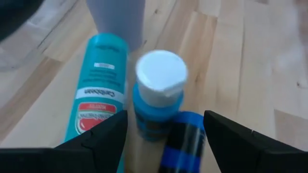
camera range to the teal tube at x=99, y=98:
126 millimeters
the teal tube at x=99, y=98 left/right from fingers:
55 millimeters left
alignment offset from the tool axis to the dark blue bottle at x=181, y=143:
12 millimeters right, 32 millimeters down
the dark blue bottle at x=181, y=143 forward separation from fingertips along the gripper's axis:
8 millimeters
